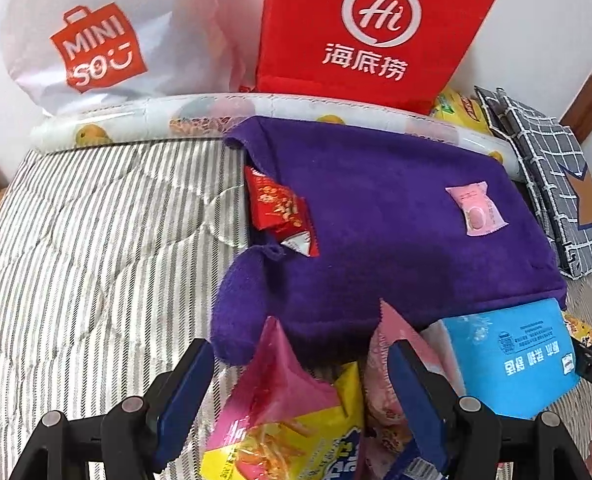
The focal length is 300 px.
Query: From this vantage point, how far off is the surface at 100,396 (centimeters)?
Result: 15 centimeters
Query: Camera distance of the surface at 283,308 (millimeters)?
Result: 199 millimeters
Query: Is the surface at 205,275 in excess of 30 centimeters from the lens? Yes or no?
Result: no
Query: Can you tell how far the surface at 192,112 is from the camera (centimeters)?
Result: 26 centimeters
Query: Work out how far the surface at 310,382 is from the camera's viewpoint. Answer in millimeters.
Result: 129 millimeters
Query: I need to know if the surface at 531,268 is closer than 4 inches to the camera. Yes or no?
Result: no
